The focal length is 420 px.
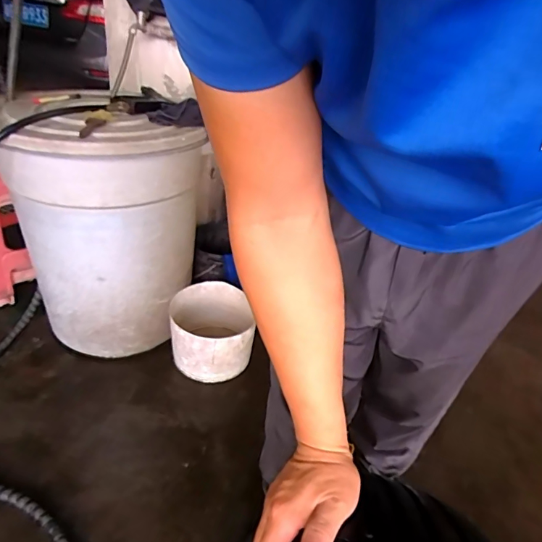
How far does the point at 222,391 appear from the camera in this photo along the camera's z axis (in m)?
1.335

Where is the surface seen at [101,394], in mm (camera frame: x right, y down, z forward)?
(-512, 372, 1280)

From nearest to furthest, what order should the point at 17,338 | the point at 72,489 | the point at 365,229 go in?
the point at 365,229 → the point at 72,489 → the point at 17,338

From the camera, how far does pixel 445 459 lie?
1167mm

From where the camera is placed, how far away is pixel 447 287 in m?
0.517

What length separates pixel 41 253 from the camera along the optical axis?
1.213m

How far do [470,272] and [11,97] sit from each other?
1350 millimetres

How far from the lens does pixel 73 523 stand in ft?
3.057

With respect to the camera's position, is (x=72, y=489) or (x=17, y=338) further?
(x=17, y=338)

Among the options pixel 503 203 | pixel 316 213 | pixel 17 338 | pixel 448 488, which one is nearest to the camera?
pixel 503 203

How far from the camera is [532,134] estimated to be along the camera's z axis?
0.651 ft

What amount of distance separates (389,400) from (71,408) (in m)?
0.928

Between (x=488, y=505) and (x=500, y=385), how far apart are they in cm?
44.4

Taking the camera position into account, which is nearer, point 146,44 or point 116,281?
point 116,281

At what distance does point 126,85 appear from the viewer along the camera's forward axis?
64.62 inches

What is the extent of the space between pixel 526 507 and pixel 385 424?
582 millimetres

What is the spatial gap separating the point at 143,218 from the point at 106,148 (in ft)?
0.727

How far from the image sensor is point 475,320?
550 mm

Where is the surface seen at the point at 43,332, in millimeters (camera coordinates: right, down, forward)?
(-781, 210, 1460)

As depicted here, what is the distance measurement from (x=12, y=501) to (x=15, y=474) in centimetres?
7.2

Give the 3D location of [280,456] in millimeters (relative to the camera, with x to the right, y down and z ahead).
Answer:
(20, 366, 838)

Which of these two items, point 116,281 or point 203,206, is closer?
point 116,281

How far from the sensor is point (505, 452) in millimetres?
1213
